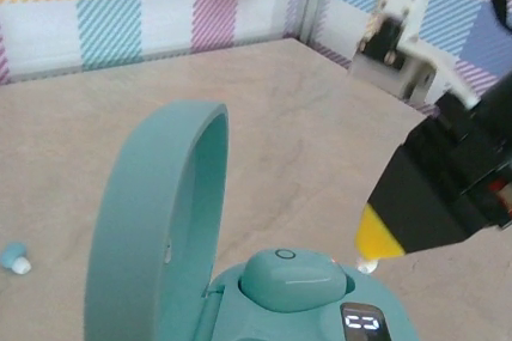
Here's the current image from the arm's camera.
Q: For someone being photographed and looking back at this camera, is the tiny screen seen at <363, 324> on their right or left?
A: left
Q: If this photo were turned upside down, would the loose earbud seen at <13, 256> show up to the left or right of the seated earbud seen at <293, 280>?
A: right
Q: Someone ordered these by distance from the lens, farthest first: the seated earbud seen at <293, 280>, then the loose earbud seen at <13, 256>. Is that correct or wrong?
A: wrong
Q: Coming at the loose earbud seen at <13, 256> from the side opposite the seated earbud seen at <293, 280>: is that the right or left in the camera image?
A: left
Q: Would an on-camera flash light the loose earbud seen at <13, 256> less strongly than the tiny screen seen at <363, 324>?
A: yes
